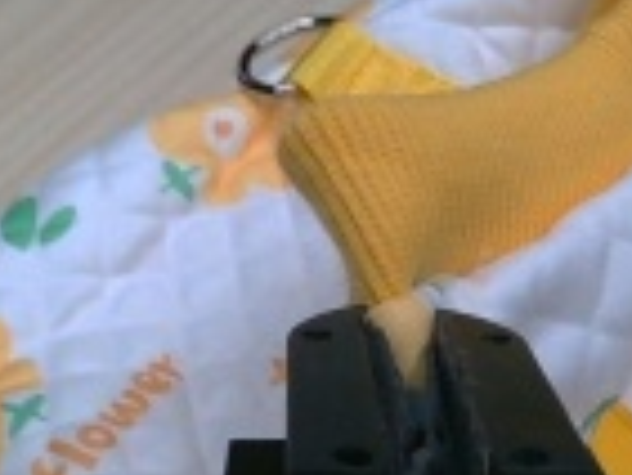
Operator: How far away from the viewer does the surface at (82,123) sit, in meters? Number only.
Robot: 0.231
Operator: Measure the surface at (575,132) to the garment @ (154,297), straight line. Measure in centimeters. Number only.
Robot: 7.4
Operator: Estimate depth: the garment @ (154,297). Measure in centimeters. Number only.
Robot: 15.8
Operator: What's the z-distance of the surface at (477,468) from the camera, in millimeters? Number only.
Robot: 77
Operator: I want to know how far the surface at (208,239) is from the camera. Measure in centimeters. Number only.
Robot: 16.3
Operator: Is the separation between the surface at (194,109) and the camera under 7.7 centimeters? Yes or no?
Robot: No.
